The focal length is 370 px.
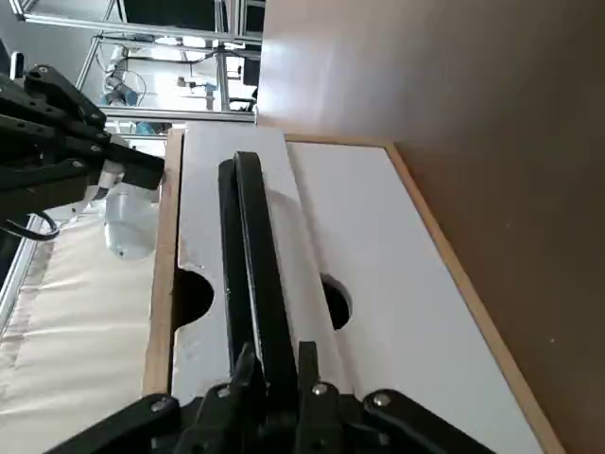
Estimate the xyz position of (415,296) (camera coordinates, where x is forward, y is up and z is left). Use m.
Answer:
(0.236, -0.044, -0.072)

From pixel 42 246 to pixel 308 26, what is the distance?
59.03 inches

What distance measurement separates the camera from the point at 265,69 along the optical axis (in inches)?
44.11

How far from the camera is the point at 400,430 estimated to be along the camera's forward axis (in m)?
0.091

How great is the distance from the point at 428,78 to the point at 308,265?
187 mm

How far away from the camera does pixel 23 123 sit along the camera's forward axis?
216 mm

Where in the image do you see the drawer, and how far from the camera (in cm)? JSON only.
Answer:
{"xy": [312, 283], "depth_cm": 21.8}

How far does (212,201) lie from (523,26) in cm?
21.8

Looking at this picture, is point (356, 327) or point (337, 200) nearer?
point (356, 327)

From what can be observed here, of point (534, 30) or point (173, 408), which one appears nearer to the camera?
point (173, 408)

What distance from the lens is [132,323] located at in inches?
55.07

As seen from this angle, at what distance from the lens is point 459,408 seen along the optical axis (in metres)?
0.192

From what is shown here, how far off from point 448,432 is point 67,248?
1.811 meters

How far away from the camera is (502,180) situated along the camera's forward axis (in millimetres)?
221

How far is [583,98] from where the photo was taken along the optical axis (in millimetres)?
172

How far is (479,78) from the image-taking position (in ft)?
0.781

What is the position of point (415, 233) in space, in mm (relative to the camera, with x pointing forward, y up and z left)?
(274, -3, -84)

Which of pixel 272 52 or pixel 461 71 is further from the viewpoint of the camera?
pixel 272 52
